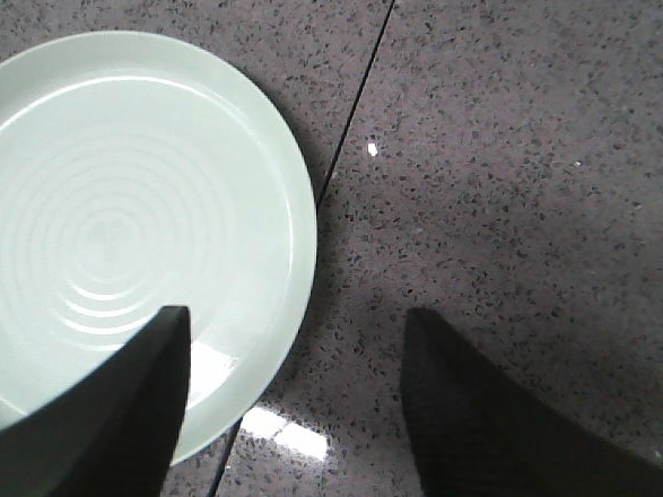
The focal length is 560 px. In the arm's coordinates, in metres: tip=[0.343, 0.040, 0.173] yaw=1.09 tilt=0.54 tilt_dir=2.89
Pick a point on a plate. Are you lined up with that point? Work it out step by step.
Plate: at (110, 226)
Going straight down, the gripper lands at: (325, 322)
Error right in the image ≈ -0.092 m
Error up in the image ≈ 0.038 m
Image right, in the arm's axes = (cos(yaw), sin(yaw)) = (cos(1.09), sin(1.09)) = (0.462, 0.887)
Image up, in the arm's axes = (-sin(yaw), cos(yaw)) = (-0.887, 0.462)
Move = error right × image right + error up × image up = -0.092 × (0.462, 0.887) + 0.038 × (-0.887, 0.462) = (-0.076, -0.064) m
Target = tip + move = (0.343, 0.040) + (-0.076, -0.064) = (0.267, -0.024) m
Distance to move = √((-0.076)² + (-0.064)²) = 0.099 m
Lined up (within 0.02 m)? 0.099 ≥ 0.02, so no
